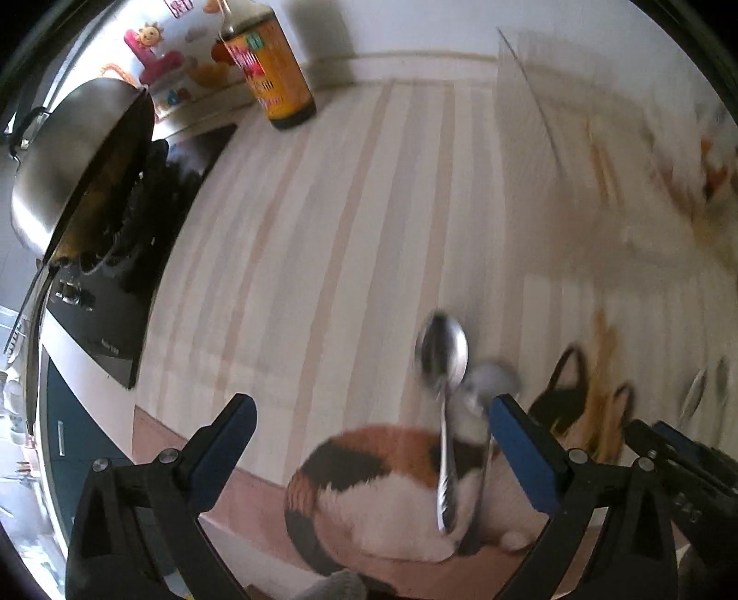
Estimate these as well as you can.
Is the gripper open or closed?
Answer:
It is open.
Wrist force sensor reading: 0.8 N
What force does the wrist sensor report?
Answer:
0.8 N
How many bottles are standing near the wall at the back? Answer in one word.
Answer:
One
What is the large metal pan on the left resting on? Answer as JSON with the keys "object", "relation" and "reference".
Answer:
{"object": "metal pan", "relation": "on", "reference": "black stove"}
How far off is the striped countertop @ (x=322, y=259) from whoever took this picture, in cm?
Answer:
about 23.4cm
